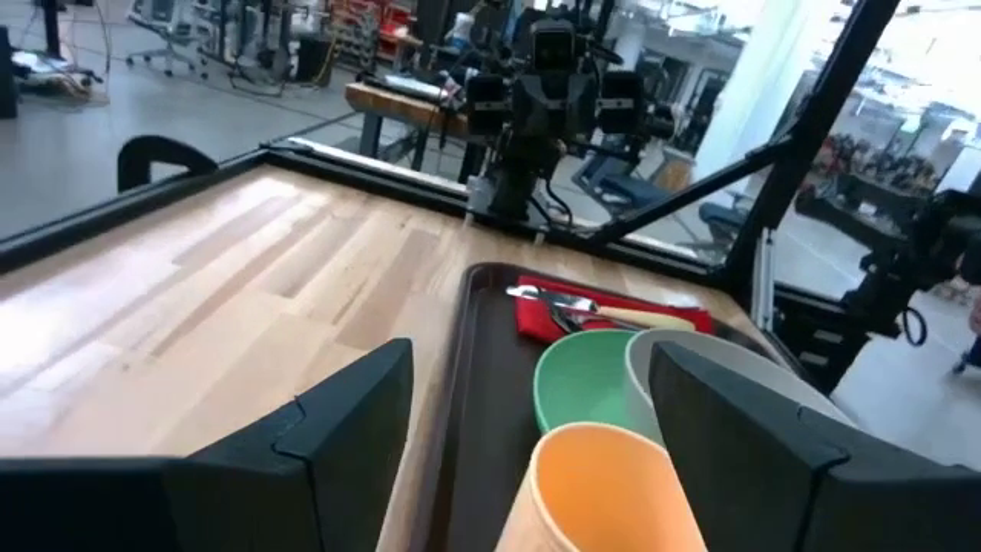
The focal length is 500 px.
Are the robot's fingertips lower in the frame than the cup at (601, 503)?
no
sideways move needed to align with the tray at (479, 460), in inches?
left by 0.8 inches
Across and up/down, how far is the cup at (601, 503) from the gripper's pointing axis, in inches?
right by 1.7 inches, then down by 5.1 inches
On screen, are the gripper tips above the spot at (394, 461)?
yes
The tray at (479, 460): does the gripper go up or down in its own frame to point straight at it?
down
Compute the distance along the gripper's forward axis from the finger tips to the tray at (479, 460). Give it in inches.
approximately 6.5 inches
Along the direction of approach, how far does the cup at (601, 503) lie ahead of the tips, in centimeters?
approximately 9.3 centimeters
